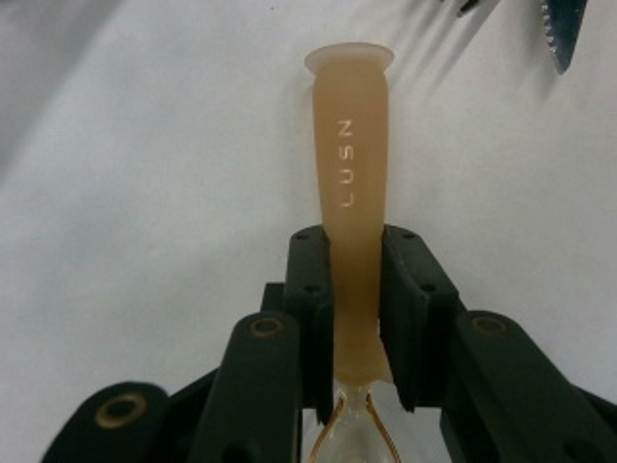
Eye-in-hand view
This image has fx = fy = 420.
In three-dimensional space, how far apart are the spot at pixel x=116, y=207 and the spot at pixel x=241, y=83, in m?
About 0.046 m
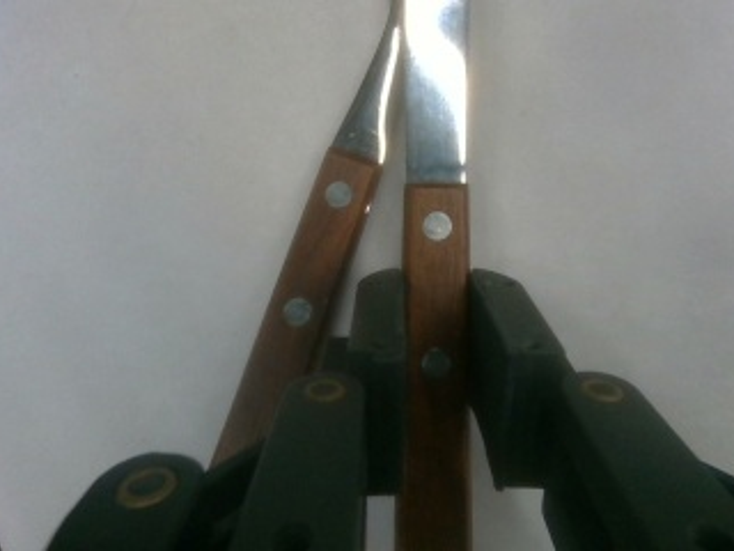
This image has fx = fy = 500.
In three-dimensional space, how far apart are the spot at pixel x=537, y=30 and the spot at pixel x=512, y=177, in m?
About 0.038 m
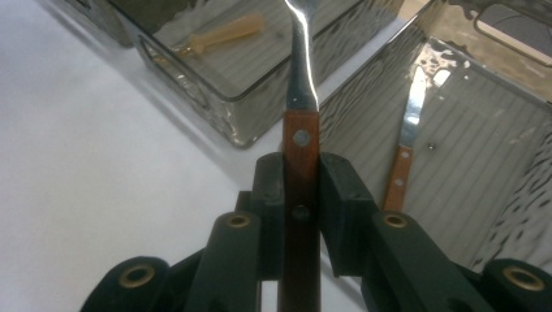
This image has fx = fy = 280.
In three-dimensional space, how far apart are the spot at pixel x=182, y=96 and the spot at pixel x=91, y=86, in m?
About 0.100 m
